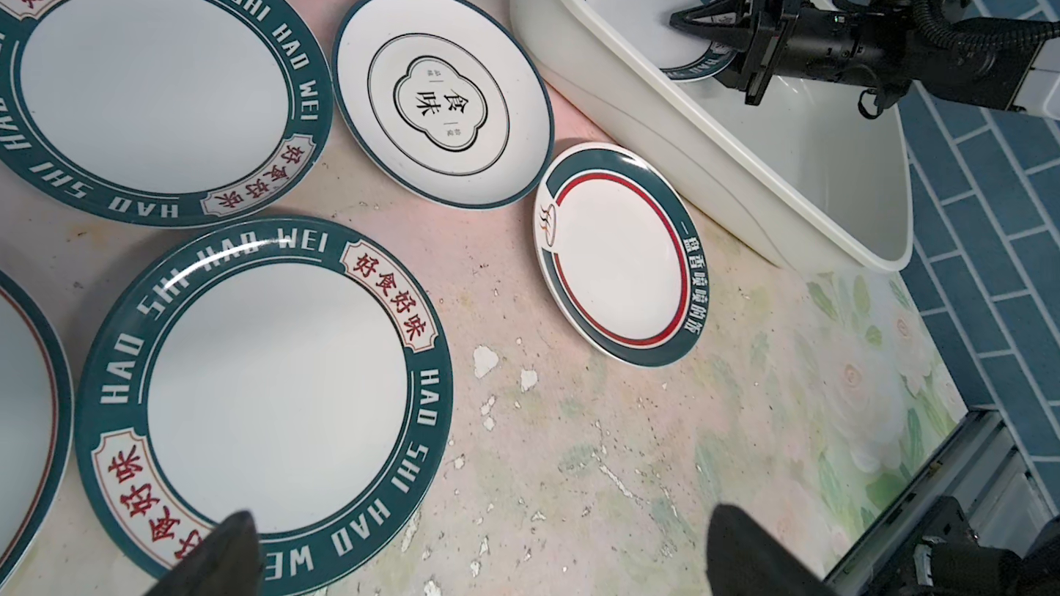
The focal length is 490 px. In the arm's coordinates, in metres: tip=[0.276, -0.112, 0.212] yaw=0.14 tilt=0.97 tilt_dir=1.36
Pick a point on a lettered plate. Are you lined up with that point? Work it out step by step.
Lettered plate: at (141, 73)
Spot straight below the gripper: (309, 486)
Gap right in the image ≈ -0.123 m
Gap up in the image ≈ 0.204 m
Image right, in the arm's axes = (cos(yaw), sin(yaw)) = (cos(0.14), sin(0.14)) = (0.990, 0.140)
Image up, in the arm's axes = (-sin(yaw), cos(yaw)) = (-0.140, 0.990)
Move = gap right × image right + gap up × image up = -0.123 × (0.990, 0.140) + 0.204 × (-0.140, 0.990) = (-0.150, 0.185) m
Goal = tip + move = (0.276, -0.112) + (-0.150, 0.185) = (0.126, 0.073) m
Distance to move = √((-0.150)² + 0.185²) = 0.238 m
Lined up (within 0.02 m)? 0.238 ≥ 0.02, so no
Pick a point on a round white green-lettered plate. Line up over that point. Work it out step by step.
Round white green-lettered plate: at (619, 248)
Spot straight below the gripper: (309, 486)
Gap right in the image ≈ 0.230 m
Gap up in the image ≈ 0.166 m
Image right, in the arm's axes = (cos(yaw), sin(yaw)) = (cos(0.14), sin(0.14)) = (0.990, 0.140)
Image up, in the arm's axes = (-sin(yaw), cos(yaw)) = (-0.140, 0.990)
Move = gap right × image right + gap up × image up = 0.230 × (0.990, 0.140) + 0.166 × (-0.140, 0.990) = (0.204, 0.197) m
Goal = tip + move = (0.276, -0.112) + (0.204, 0.197) = (0.480, 0.085) m
Distance to move = √(0.204² + 0.197²) = 0.284 m
Lined up before the move (within 0.02 m)? 0.284 ≥ 0.02, so no
